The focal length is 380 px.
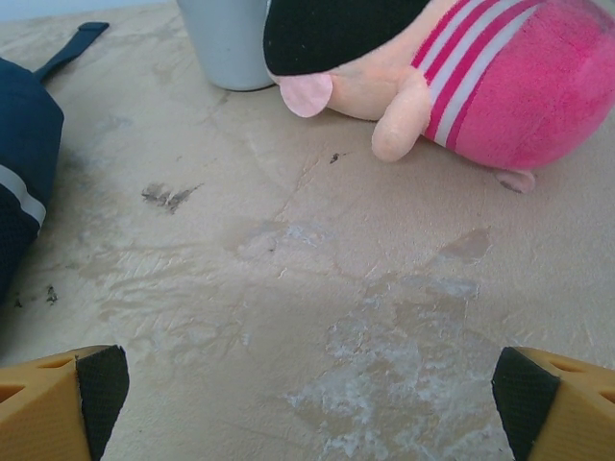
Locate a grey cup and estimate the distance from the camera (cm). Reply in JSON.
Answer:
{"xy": [226, 39], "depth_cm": 22.6}

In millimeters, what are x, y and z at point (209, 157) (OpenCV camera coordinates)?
(-62, -44, 231)

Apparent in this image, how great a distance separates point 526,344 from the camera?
0.147 metres

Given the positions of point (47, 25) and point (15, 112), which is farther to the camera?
point (47, 25)

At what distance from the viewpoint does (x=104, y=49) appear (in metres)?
0.337

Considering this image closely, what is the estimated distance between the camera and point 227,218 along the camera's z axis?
200 millimetres

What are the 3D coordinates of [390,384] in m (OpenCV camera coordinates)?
(0.031, 0.059, 0.143)

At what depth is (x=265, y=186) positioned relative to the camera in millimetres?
212

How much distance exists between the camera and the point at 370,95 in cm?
19.0

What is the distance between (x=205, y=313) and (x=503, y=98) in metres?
0.163

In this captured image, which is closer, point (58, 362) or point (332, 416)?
point (58, 362)

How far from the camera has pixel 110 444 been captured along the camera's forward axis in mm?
140

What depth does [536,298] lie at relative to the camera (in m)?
0.157

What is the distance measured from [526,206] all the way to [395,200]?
64 mm

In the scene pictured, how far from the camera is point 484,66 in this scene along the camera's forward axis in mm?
161

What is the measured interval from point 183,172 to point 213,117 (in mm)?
53

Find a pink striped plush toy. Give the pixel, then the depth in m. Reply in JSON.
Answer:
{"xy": [461, 78], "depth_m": 0.166}

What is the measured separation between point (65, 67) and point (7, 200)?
0.687 feet

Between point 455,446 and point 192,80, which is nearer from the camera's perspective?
point 455,446
